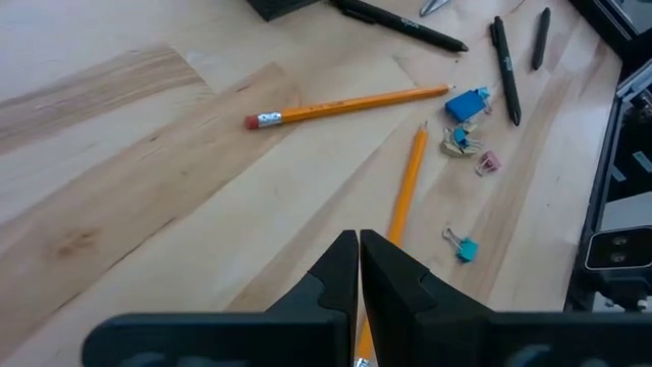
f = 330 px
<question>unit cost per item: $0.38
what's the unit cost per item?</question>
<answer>$0.38 per item</answer>
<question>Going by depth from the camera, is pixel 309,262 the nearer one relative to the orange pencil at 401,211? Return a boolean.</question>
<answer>true</answer>
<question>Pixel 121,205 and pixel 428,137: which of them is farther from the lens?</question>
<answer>pixel 428,137</answer>
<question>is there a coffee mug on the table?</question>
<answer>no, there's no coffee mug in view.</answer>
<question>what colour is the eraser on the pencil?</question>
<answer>the eraser is a pinkish red.</answer>
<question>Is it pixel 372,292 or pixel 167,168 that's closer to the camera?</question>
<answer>pixel 372,292</answer>
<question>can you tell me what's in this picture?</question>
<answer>a black gripper is over a light wooden table with pencils, dark pens and some small colourful binder clips on it.</answer>
